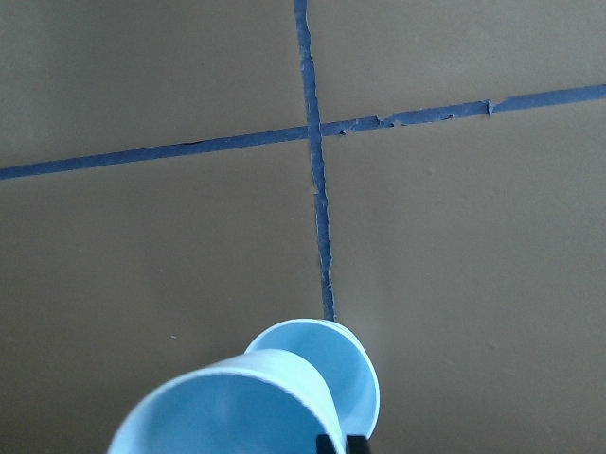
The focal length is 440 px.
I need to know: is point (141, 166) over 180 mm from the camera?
Yep.
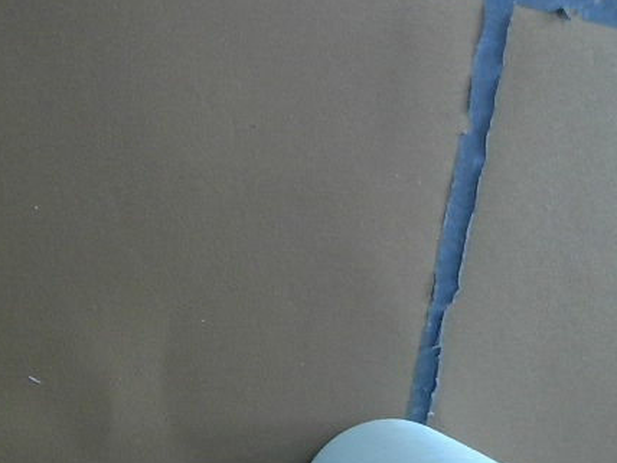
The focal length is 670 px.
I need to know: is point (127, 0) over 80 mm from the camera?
Yep.
